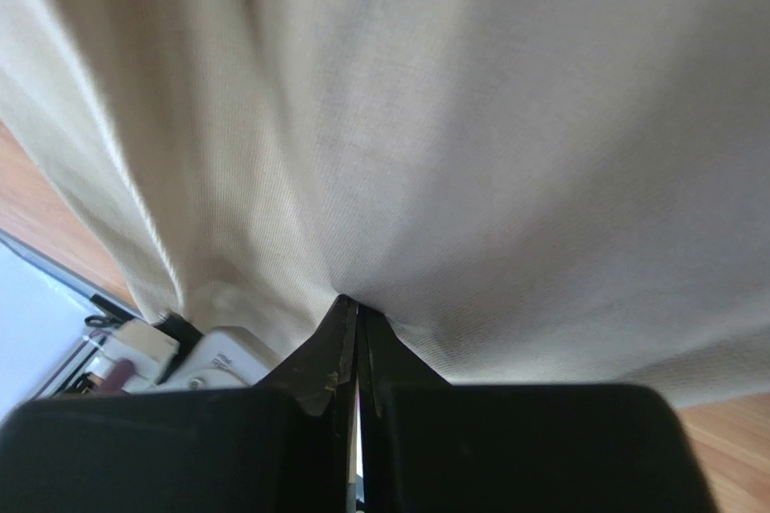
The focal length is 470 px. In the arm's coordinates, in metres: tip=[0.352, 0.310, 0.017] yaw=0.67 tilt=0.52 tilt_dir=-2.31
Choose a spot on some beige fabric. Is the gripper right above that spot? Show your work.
Beige fabric: pixel (526, 164)
Where the gripper would land: (360, 303)
Offset right in the picture ≈ 0.033 m
Offset up in the picture ≈ 0.077 m
Picture right, in the arm's axes = (cos(yaw), sin(yaw)) = (cos(0.67), sin(0.67)) = (0.784, 0.621)
Picture up, in the arm's axes = (-sin(yaw), cos(yaw)) = (-0.621, 0.784)
Move = offset right × picture right + offset up × picture up = 0.033 × (0.784, 0.621) + 0.077 × (-0.621, 0.784) = (-0.022, 0.081) m
Goal = tip + move = (0.352, 0.310) + (-0.022, 0.081) = (0.330, 0.391) m
Length of the move = √((-0.022)² + 0.081²) = 0.084 m
Lined up (within 0.02 m)? 0.084 ≥ 0.02, so no
